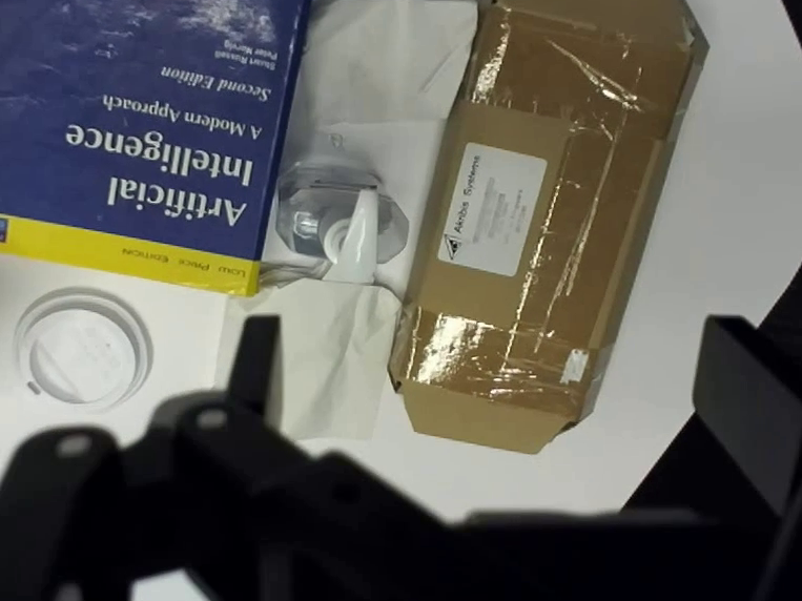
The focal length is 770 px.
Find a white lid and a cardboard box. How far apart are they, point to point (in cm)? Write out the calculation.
White lid: pixel (82, 349), depth ≈ 51.8 cm
Cardboard box: pixel (548, 203), depth ≈ 48.4 cm
Offset in the image plane ≈ 31.8 cm
Depth offset = 51.8 - 48.4 = 3.4 cm
Total distance = √(offset in the image plane² + depth offset²) = √(31.8² + 3.4²) = 32.0 cm
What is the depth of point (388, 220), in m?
0.437
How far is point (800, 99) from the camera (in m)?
0.540
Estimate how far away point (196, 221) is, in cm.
47.4
